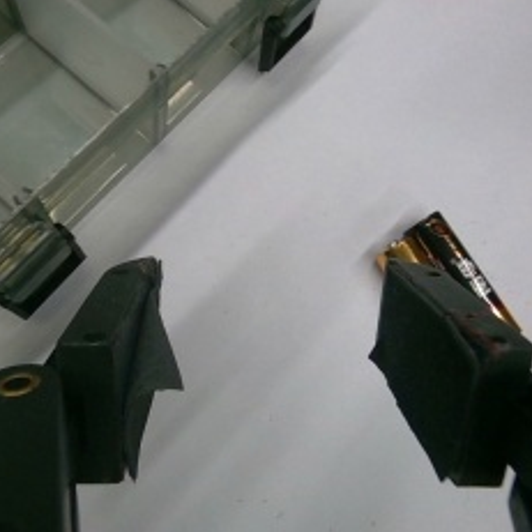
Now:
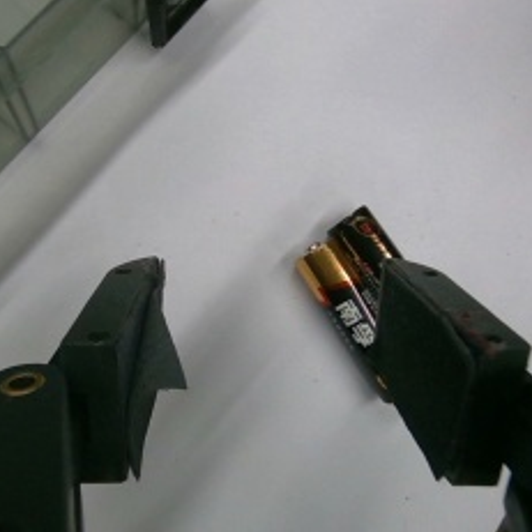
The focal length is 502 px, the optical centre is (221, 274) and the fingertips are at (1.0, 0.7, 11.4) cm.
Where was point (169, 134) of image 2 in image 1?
[269, 145]
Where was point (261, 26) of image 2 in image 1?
[348, 56]
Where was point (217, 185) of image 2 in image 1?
[309, 189]
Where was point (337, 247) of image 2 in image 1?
[414, 245]
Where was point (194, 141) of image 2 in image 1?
[290, 151]
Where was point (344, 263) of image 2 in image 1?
[420, 259]
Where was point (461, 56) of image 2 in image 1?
[522, 87]
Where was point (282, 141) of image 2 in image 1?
[365, 154]
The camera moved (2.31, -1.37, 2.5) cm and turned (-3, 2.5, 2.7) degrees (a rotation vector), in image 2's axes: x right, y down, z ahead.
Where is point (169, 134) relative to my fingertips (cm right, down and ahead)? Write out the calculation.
In image 1: (269, 145)
Lens distortion: small
With the camera's turn undone = (269, 145) rotated by (3, -2.5, -2.7) degrees = (241, 115)
Parallax in x = 241 - 169 = 72 px
Pixels from centre = 241 - 221 = 20 px
Depth = (focal length × move right - pixels from centre × move ahead) / parallax = (502 × 2.31 - 20 × 2.5) / 72 = (1159.62 - 50) / 72 = 1109.62 / 72 = 15.4 cm
Right of the camera = (x - centre x) × depth / focal length = (169 - 221) × 15.4 / 502 = -1.6 cm
Down from the camera = (y - centre y) × depth / focal length = (134 - 274) × 15.4 / 502 = -4.3 cm
Offset = (right, down, depth) - fingertips = (-1.6, -4.3, 15.4) - (1.0, 0.7, 11.4) = (-2.6, -5.0, 4.0) cm
Between the fingers? no
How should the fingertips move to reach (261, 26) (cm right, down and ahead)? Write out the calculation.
In image 1: (348, 56)
Lens distortion: small
With the camera's turn undone = (348, 56) rotated by (3, -2.5, -2.7) degrees = (317, 21)
Parallax in x = 317 - 261 = 56 px
Pixels from centre = 317 - 221 = 96 px
Depth = (focal length × move right - pixels from centre × move ahead) / parallax = (502 × 2.31 - 96 × 2.5) / 56 = (1159.62 - 240) / 56 = 919.62 / 56 = 16.4 cm
Right of the camera = (x - centre x) × depth / focal length = (261 - 221) × 16.4 / 502 = 1.3 cm
Down from the camera = (y - centre y) × depth / focal length = (26 - 274) × 16.4 / 502 = -8.1 cm
Offset = (right, down, depth) - fingertips = (1.3, -8.1, 16.4) - (1.0, 0.7, 11.4) = (0.3, -8.8, 5.0) cm
Between the fingers? no
